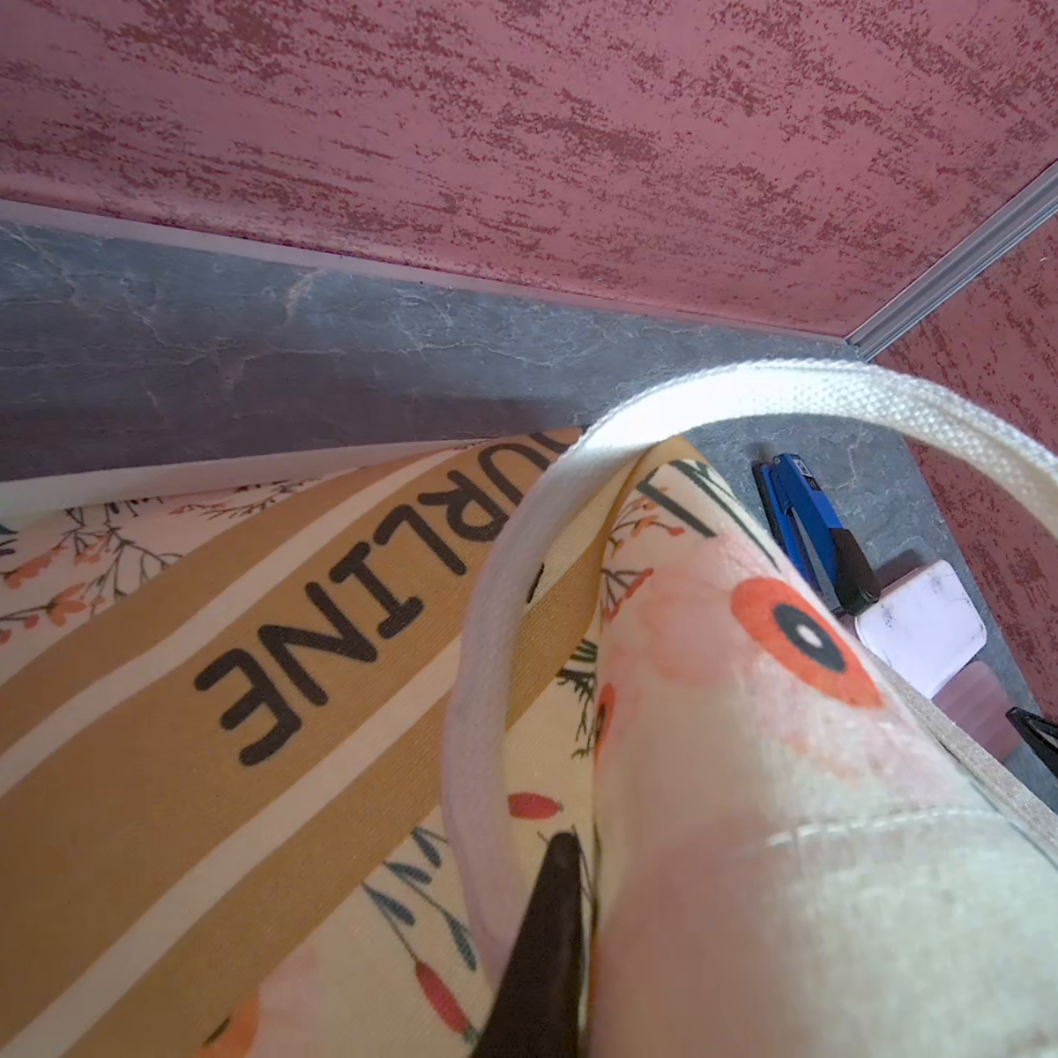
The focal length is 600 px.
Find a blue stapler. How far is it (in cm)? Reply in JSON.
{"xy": [793, 497], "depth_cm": 52.3}
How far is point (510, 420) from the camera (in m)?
0.429
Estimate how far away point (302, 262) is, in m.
0.390
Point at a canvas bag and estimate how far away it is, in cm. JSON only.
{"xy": [846, 894], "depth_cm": 6.7}
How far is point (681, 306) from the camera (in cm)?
62.8
